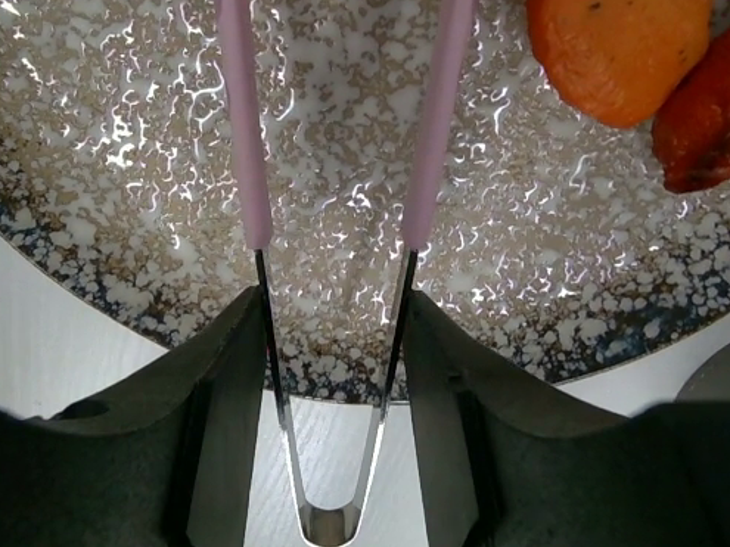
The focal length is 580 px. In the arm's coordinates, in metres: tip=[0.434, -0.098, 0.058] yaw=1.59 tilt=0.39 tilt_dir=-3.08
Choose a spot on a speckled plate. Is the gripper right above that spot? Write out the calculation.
Speckled plate: pixel (64, 123)
Going straight down, the gripper lands at: (342, 238)
Offset right in the image: about -0.081 m
Offset up in the image: about 0.037 m
Image right, in the arm's axes = (cos(yaw), sin(yaw)) = (cos(1.59), sin(1.59)) = (-0.019, 1.000)
Image up, in the arm's axes = (-sin(yaw), cos(yaw)) = (-1.000, -0.019)
Move = offset right * image right + offset up * image up = -0.081 * (-0.019, 1.000) + 0.037 * (-1.000, -0.019) = (-0.035, -0.082) m
New position = tip + move = (0.434, -0.098) + (-0.035, -0.082) = (0.399, -0.180) m
Length of the move = sqrt((-0.035)^2 + (-0.082)^2) = 0.089 m
Lined up (within 0.02 m)? 0.089 >= 0.02, so no
